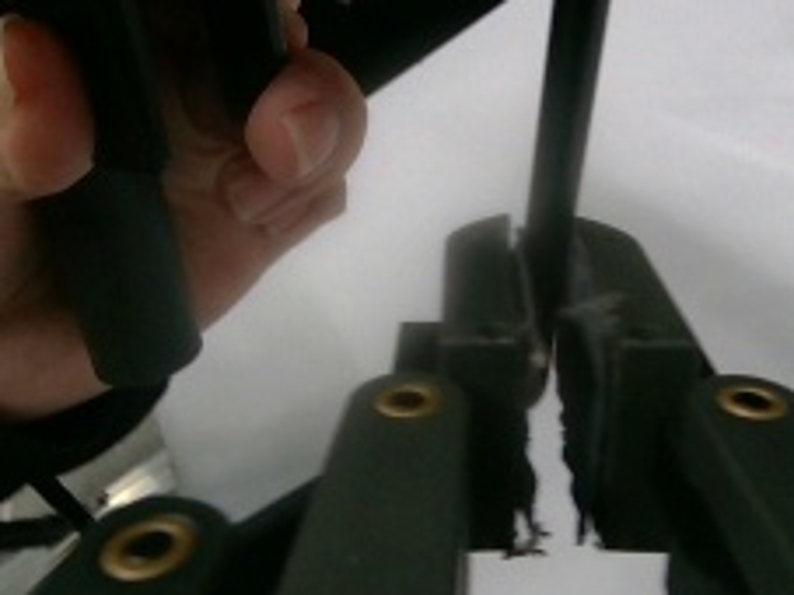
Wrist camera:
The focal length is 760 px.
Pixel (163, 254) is 14.4 cm above the table.
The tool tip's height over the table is 13.9 cm.
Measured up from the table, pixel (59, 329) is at 13.8 cm.
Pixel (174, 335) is 12.8 cm above the table.
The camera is 21.3 cm above the table.
